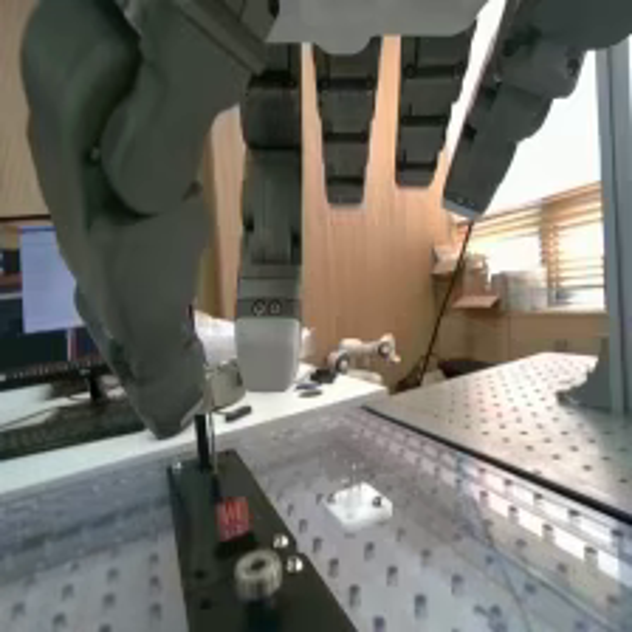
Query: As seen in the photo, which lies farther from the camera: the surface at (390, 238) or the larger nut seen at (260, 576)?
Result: surface at (390, 238)
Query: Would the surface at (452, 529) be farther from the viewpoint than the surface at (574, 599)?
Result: yes
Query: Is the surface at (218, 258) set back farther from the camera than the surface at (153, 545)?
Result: yes
